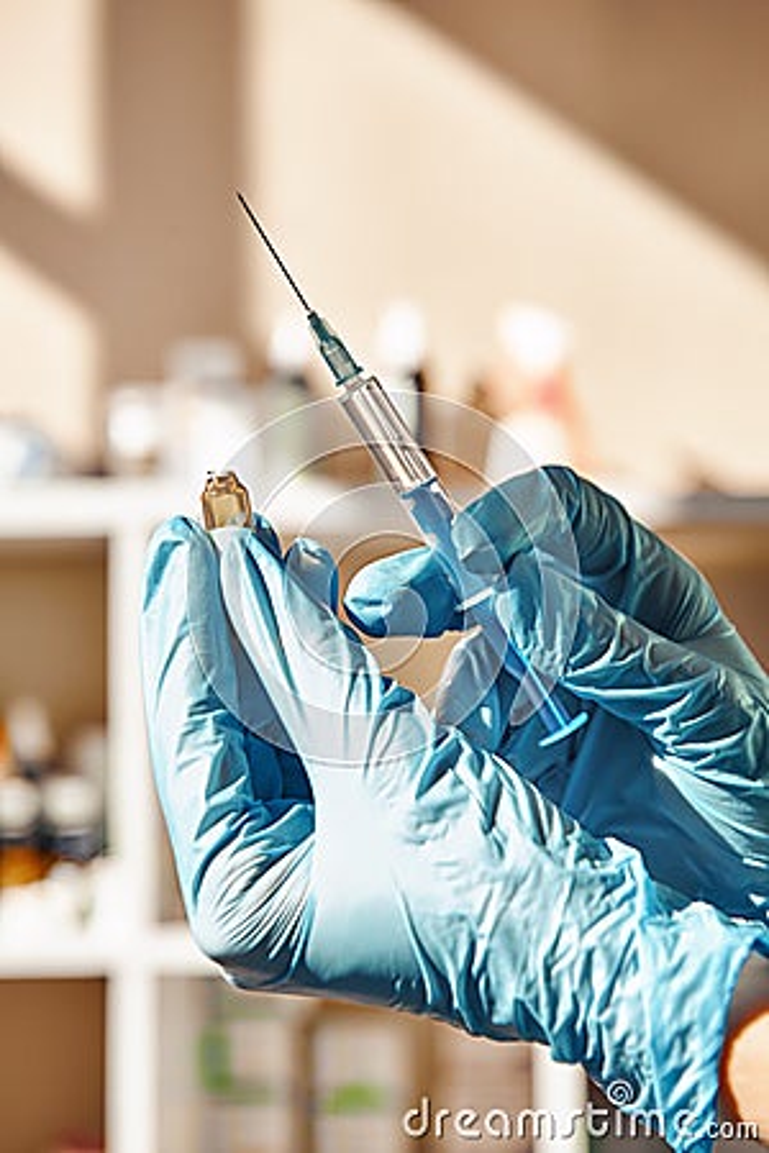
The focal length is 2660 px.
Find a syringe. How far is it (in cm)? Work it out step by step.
Location: (424, 500)
Endpoints: (239, 193), (562, 736)
Size in pixels = sqrt((562 - 239)**2 + (736 - 193)**2) = 632 px
Physical size ~ 14.0 cm
Depth = focal length * physical size / size in pixels = 2660 * 14.0 / 632 = 58.9 cm
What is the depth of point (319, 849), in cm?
60.2
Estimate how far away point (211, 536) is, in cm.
61.0
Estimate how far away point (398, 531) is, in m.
0.61
